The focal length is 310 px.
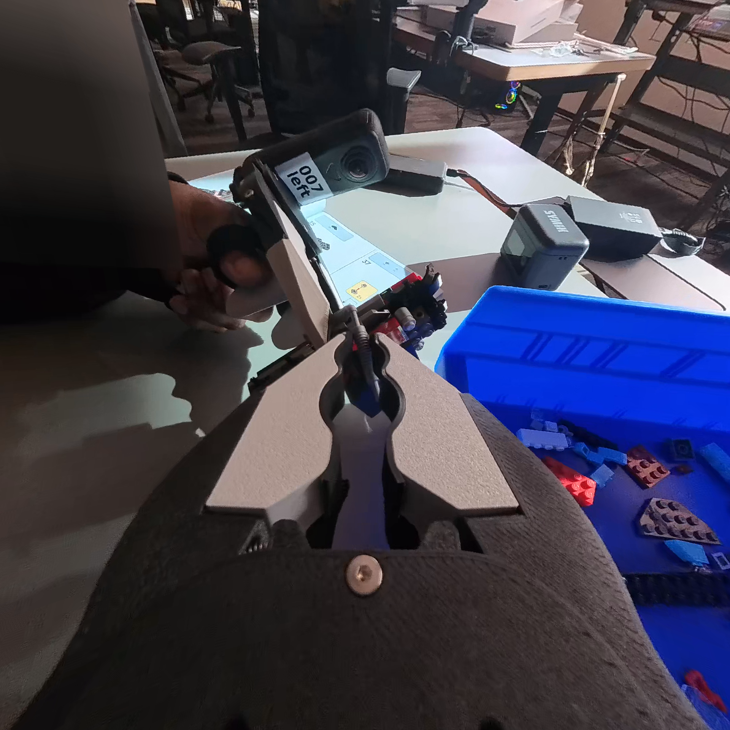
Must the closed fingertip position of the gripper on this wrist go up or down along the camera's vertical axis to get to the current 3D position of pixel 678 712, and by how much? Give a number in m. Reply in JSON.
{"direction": "down", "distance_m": 0.062}

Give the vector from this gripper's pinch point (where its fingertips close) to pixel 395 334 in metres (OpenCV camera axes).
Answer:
(0.017, -0.001, 0.003)

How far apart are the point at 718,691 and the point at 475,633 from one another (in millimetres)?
231

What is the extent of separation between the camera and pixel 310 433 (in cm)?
8.2

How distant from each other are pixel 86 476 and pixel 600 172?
11.962 feet

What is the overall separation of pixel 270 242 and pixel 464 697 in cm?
18.1

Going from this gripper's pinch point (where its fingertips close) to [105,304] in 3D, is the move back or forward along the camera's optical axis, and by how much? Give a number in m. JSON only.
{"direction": "forward", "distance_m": 0.124}

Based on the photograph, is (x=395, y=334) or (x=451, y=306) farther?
(x=451, y=306)

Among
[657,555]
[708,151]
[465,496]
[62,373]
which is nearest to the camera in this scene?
[465,496]

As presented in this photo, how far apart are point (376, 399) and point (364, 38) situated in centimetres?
139.0

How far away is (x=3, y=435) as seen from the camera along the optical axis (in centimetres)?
20.9

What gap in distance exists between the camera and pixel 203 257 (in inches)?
8.35

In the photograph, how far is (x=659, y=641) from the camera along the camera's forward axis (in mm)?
164

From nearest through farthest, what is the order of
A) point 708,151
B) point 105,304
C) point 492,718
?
point 492,718
point 105,304
point 708,151

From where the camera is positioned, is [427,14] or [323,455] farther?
[427,14]

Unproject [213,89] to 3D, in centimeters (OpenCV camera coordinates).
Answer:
(-138.1, -250.4, 278.4)

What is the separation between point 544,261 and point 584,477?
0.20 m

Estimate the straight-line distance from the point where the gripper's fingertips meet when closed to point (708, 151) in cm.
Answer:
315.4

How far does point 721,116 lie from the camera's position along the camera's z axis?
6.908 ft

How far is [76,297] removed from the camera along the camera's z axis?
0.845 ft

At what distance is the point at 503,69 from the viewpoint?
881 millimetres

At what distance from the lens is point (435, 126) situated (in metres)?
2.97

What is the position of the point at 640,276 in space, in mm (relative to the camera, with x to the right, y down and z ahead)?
(323, -104, 358)

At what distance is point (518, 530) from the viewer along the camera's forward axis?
0.201 feet

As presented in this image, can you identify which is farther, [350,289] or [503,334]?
[350,289]

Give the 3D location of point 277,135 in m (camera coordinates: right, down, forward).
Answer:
(-0.340, -0.893, 1.194)

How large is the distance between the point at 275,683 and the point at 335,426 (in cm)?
18.9
